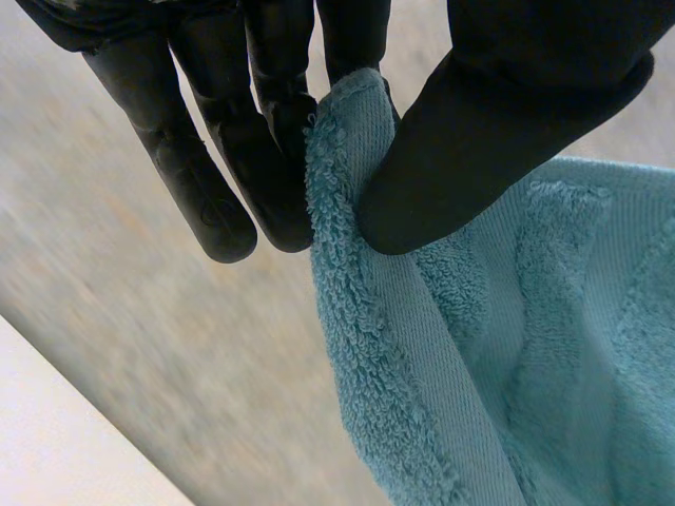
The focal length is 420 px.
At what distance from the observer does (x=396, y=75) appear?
0.645m

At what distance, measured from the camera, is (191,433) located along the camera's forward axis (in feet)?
1.980

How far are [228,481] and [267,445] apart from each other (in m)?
0.077

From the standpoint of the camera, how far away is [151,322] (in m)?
0.602

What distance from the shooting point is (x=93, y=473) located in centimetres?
48.4

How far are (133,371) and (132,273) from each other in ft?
0.468

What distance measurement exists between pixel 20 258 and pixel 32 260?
0.051 ft

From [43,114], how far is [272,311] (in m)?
0.433

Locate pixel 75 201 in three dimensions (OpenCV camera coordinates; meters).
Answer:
(-0.379, -0.079, 0.592)

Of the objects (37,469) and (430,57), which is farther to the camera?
(430,57)

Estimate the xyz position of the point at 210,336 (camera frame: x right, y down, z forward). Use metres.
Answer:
(-0.189, 0.118, 0.609)

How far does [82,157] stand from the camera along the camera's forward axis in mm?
593

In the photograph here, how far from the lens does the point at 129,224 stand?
0.600 meters

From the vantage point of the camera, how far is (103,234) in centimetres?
59.6

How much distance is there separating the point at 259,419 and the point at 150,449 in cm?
16.2

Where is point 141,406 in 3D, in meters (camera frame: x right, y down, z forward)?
(-0.286, 0.218, 0.598)

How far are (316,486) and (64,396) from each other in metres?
0.374

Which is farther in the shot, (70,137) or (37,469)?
(70,137)

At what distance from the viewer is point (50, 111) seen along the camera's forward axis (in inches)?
23.15

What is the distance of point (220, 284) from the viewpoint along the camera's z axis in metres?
0.612
